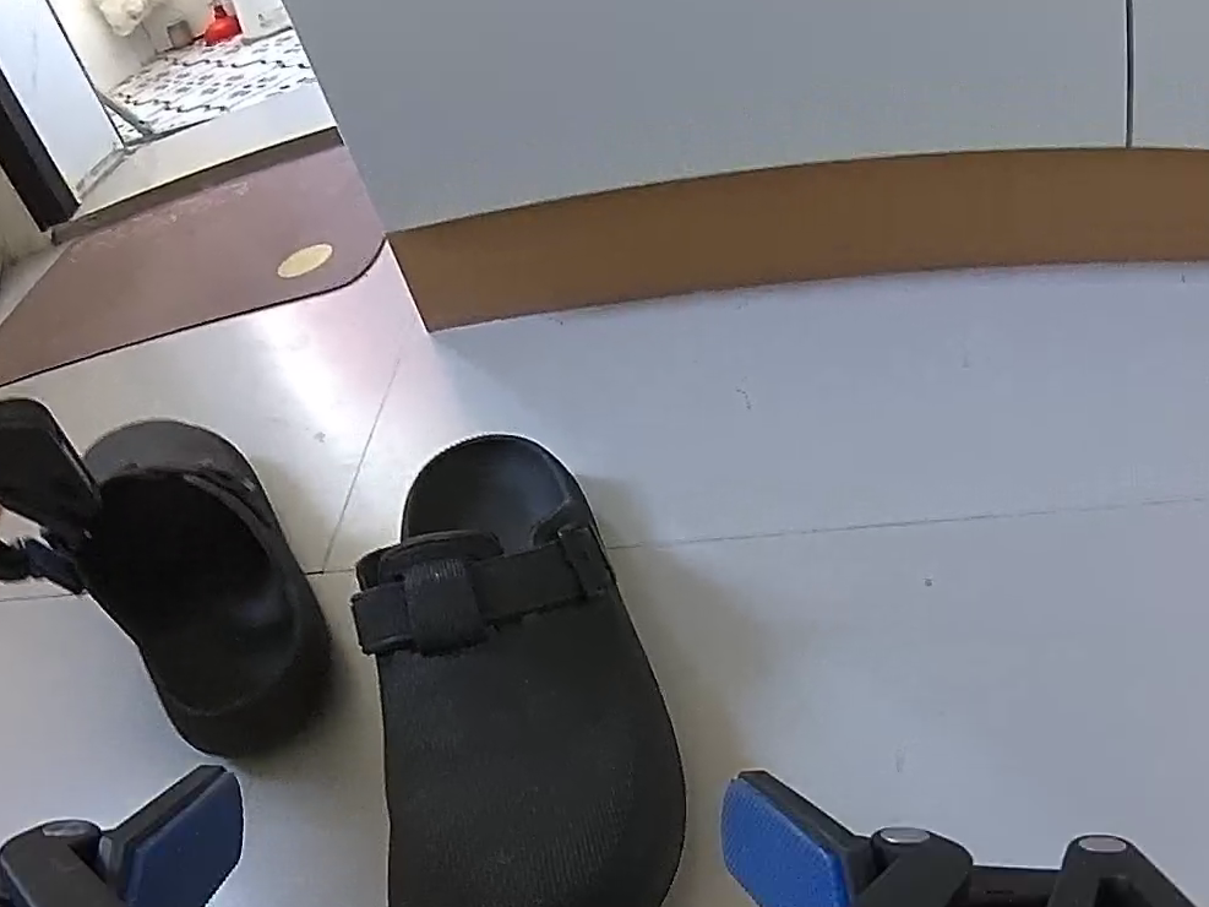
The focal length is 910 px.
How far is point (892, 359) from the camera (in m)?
0.505
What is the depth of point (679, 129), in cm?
49.4
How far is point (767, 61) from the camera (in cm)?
44.8
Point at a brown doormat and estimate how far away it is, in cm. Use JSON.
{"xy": [284, 232], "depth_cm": 89.8}
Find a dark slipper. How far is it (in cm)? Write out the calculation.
Location: (529, 742)
Opposite edges: (384, 737), (663, 704)
Span in pixels = √((663 − 384)² + (737 − 704)²) = 281 px
Actual span ≈ 11.4 cm
Distance = focal length × actual span / span in pixels = 910 × 11.4 / 281 = 36.9 cm
